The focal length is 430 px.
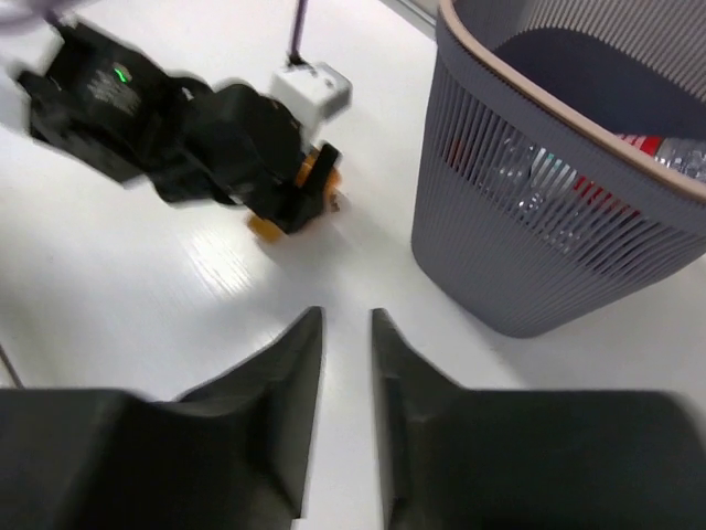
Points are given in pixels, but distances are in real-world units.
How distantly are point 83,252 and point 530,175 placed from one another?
19.34 inches

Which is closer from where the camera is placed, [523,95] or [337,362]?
[523,95]

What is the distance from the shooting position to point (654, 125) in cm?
40.8

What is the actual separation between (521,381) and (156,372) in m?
0.383

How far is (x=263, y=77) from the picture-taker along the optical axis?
625 millimetres

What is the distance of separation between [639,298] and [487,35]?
35.1 cm

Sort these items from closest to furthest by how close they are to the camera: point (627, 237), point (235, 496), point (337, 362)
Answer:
point (235, 496)
point (627, 237)
point (337, 362)

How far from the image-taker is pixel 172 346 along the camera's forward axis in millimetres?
459

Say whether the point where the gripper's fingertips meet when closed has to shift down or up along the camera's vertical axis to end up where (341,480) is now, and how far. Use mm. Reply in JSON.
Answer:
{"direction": "down", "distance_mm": 190}

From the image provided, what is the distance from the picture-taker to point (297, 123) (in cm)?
32.1

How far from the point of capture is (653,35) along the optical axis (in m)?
0.367

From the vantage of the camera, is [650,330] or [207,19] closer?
[650,330]

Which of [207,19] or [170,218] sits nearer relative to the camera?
[170,218]

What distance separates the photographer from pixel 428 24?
68.8cm

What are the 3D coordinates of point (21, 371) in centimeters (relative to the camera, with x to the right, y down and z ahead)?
(-35.3, 11.3, 44.2)

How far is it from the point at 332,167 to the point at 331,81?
81 mm

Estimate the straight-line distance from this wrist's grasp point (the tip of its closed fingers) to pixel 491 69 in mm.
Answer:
161

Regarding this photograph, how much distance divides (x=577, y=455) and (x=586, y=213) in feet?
0.841

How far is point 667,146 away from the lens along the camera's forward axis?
0.315 m

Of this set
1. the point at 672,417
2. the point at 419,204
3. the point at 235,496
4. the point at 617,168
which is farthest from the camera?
the point at 419,204

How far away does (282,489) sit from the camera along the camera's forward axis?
9.8 centimetres

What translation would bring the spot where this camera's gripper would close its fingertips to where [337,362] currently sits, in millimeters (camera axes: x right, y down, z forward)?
(-22, 88, 310)

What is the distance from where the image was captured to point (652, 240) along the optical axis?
0.244m

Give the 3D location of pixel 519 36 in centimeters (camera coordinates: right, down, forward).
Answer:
(14.4, -20.7, 39.4)

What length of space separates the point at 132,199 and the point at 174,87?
270mm

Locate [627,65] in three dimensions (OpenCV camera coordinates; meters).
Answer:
(0.243, -0.181, 0.394)

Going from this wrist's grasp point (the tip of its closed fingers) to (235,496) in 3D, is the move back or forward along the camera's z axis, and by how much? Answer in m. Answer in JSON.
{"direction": "back", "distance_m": 0.083}
